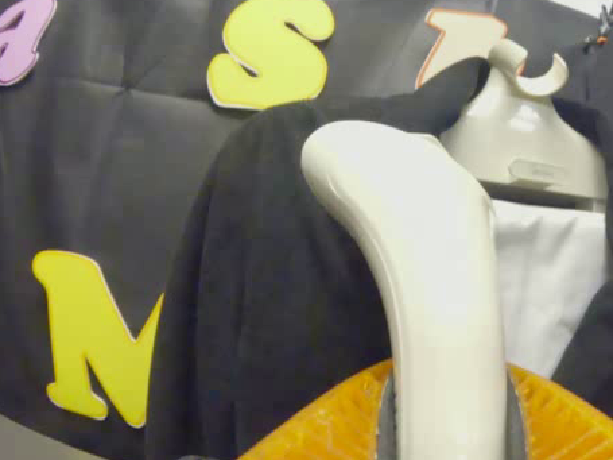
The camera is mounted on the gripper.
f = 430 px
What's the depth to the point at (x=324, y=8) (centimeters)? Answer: ~63.3 cm
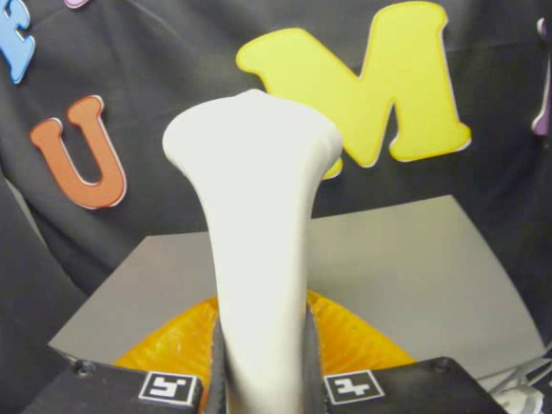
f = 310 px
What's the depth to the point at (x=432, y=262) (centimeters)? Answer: ~30.4 cm
